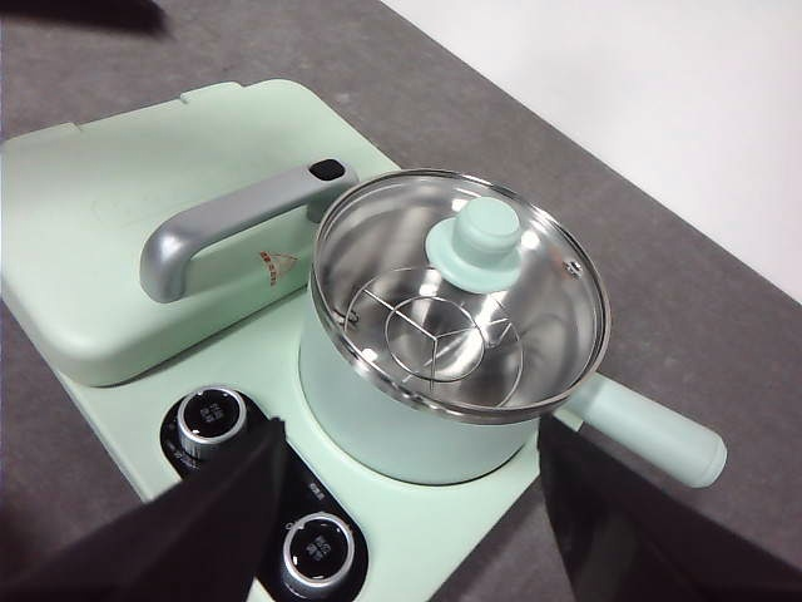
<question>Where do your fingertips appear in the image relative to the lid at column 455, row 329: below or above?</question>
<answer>In the image, the fingertips are below the lid at column 455, row 329.</answer>
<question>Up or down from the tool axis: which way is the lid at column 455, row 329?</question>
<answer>Go down.</answer>
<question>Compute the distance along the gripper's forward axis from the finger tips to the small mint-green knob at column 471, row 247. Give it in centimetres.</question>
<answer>Looks like 14.5 cm.</answer>
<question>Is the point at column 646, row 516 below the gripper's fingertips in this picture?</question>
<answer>Yes.</answer>
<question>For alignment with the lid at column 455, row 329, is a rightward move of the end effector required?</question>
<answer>yes</answer>
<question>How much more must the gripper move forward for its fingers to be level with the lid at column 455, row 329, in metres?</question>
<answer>0.211 m from the fingertips.</answer>
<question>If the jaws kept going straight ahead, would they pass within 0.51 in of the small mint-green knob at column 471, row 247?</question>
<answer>no</answer>
